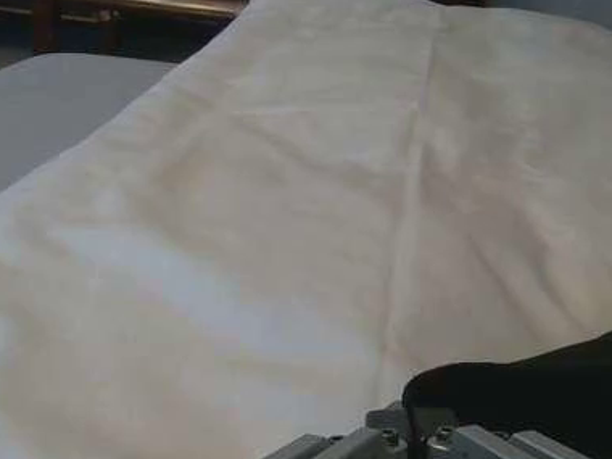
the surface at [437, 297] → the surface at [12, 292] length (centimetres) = 22.5
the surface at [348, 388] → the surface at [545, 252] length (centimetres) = 20.4
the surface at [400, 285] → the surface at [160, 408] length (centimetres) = 14.1
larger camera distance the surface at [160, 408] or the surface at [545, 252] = surface at [545, 252]
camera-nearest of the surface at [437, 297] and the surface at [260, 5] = surface at [437, 297]
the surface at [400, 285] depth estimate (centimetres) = 34.3
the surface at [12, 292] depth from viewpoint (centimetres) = 34.7
